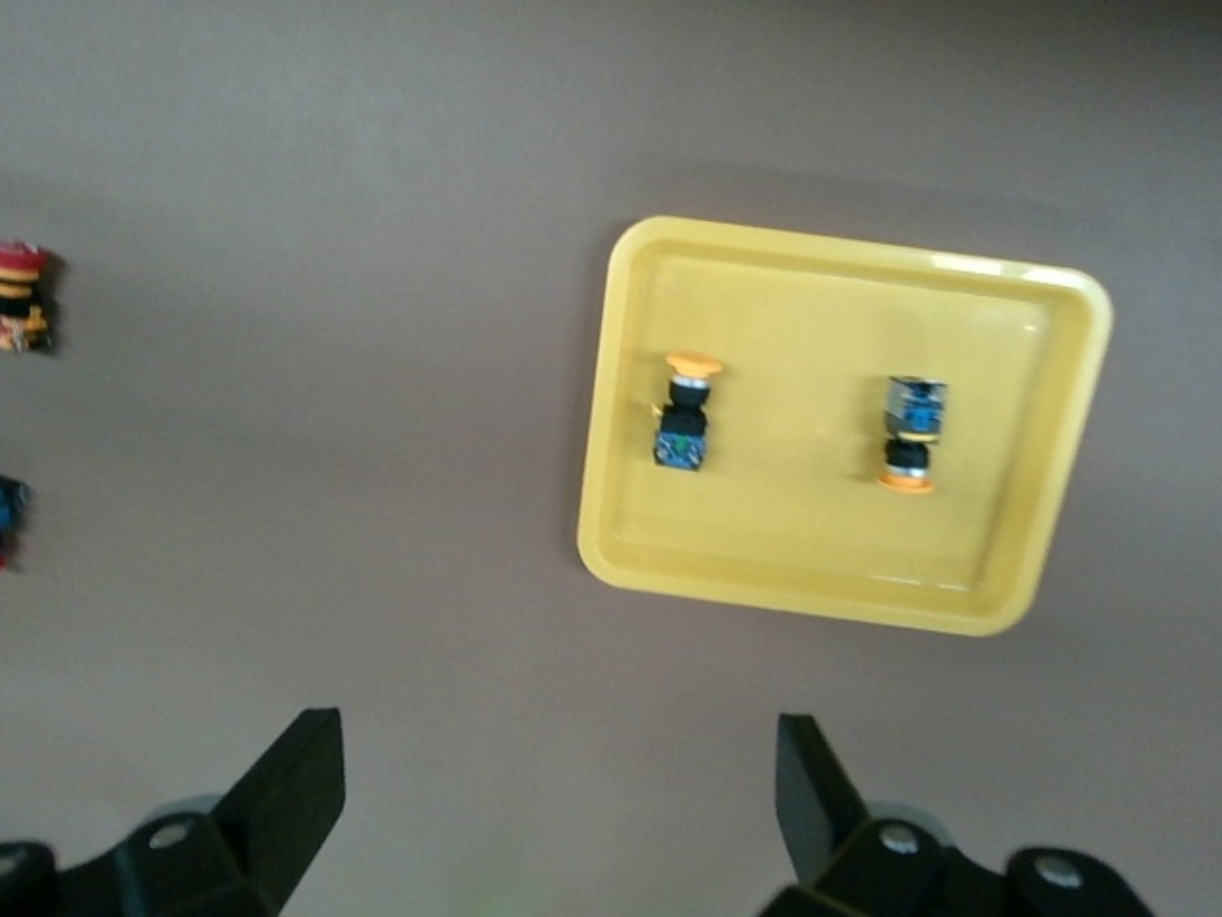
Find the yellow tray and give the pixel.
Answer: (802, 528)
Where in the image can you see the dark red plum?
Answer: No dark red plum in view, so I can't say.
